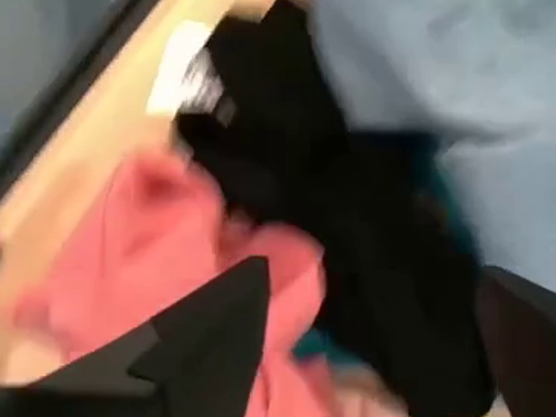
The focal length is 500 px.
1. Which one is deeper in the image, the point at column 511, row 367 or the point at column 410, row 122?
point at column 410, row 122
2. how far between the point at column 305, row 314 and the point at column 381, row 274
(in centimetres) Digits only.
6.8
3. please estimate depth for the point at column 381, row 32
(in centimetres) Digits only.
20.1
4. Which of the two, the point at column 381, row 274 or the point at column 305, row 314, is further from the camera?
point at column 381, row 274
